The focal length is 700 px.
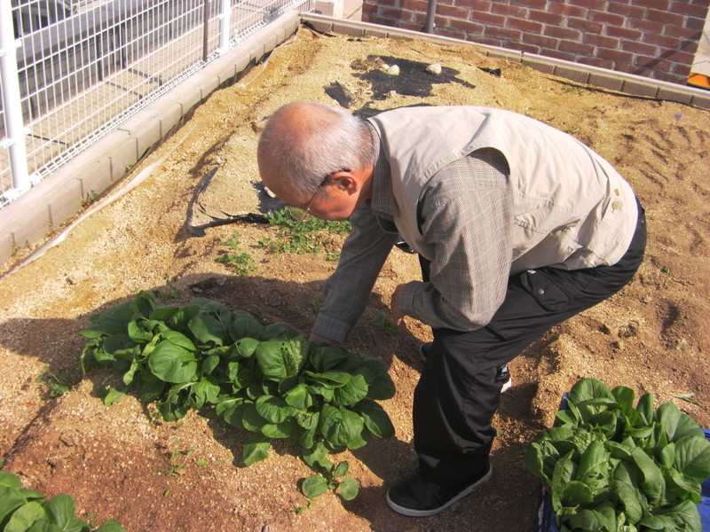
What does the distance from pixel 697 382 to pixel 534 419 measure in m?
0.82

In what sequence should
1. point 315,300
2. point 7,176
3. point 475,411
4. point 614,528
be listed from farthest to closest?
point 7,176 > point 315,300 > point 475,411 > point 614,528

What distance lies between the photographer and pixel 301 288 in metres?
3.43

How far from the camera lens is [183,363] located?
256 centimetres

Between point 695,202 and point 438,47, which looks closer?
point 695,202

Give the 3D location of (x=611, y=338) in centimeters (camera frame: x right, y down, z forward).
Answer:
(125, 35, 341)

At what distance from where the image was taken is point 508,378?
118 inches

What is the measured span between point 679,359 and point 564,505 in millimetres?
1504

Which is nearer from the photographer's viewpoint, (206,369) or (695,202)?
(206,369)

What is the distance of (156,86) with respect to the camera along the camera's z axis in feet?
17.6

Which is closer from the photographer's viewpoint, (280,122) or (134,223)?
(280,122)

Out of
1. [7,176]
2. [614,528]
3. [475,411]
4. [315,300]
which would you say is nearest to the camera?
[614,528]

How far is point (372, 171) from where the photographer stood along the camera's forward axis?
207 cm

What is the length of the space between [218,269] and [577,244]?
1876mm

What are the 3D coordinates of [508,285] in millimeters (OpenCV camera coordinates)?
(519, 64, 2357)

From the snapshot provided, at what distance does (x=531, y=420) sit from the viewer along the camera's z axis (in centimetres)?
290

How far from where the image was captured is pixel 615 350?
10.9 feet

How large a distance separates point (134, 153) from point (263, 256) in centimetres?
166

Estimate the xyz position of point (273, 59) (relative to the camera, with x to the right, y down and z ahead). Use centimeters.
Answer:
(-81, -205, 693)

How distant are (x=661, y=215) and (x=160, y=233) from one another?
10.4 feet

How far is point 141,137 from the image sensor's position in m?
4.82

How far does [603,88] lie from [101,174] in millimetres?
5060

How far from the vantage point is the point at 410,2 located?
8109 millimetres
